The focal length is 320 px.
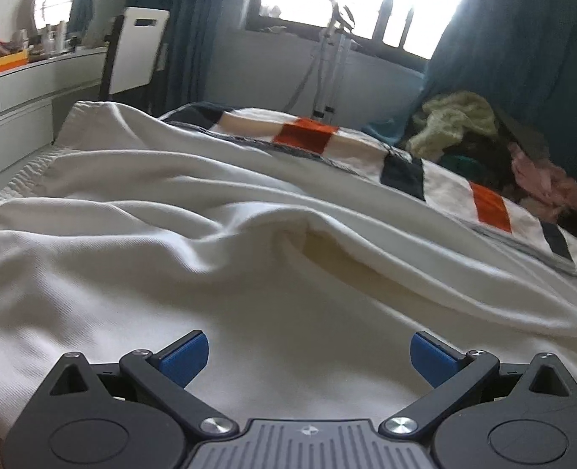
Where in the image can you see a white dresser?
(24, 91)

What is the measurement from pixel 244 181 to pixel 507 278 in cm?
32.6

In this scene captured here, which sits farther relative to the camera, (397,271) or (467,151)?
(467,151)

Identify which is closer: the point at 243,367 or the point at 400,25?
the point at 243,367

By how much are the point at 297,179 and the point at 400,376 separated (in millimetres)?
277

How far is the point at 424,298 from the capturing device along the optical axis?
10.74 inches

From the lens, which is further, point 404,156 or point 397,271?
point 404,156

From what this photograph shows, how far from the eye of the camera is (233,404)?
0.586ft

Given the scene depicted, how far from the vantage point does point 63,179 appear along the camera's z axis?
0.868ft

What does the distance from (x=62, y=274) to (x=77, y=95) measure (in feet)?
4.045

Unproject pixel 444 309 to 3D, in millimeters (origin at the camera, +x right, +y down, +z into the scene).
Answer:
(154, 73, 278)

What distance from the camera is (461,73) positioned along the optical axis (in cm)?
127.2

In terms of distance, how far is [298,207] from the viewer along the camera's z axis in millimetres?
258

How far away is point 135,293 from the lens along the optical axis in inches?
8.02

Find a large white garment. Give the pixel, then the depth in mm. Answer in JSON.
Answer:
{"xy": [206, 235], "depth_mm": 265}

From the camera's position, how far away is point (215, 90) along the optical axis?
1691 mm

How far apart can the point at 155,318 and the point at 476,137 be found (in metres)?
1.420

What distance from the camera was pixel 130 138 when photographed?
345 millimetres

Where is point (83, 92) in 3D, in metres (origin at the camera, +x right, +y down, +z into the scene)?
(-0.853, -0.599, 0.996)
